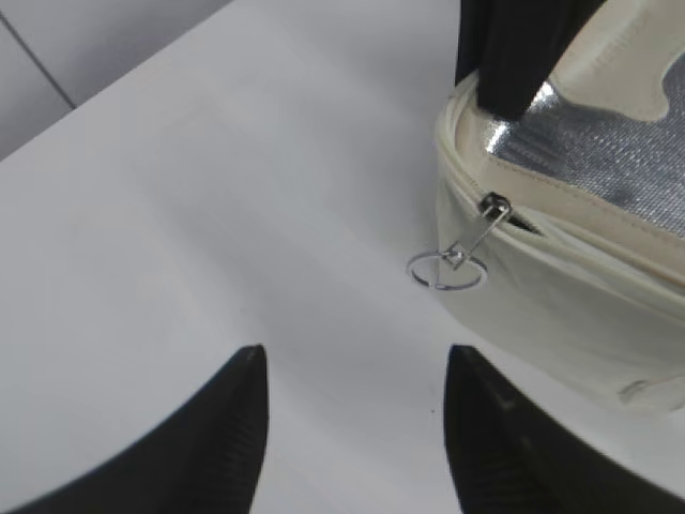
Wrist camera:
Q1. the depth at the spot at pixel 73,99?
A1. About 39.1 centimetres

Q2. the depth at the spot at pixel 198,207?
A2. About 30.9 centimetres

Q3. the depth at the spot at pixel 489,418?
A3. About 8.8 centimetres

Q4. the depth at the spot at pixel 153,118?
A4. About 34.2 centimetres

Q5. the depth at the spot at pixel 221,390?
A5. About 9.4 centimetres

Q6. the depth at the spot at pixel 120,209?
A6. About 31.4 centimetres

